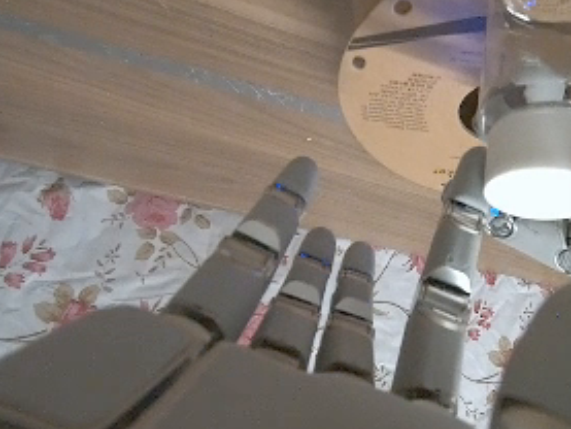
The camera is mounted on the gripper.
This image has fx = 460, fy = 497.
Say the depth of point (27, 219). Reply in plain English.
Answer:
The depth of point (27, 219) is 24.8 in.
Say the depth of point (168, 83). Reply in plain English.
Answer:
The depth of point (168, 83) is 16.8 in.
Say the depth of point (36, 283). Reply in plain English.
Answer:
The depth of point (36, 283) is 24.0 in.
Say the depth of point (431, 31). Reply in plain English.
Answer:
The depth of point (431, 31) is 8.7 in.
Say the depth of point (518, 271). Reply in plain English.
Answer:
The depth of point (518, 271) is 24.6 in.
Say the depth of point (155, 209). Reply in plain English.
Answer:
The depth of point (155, 209) is 25.5 in.
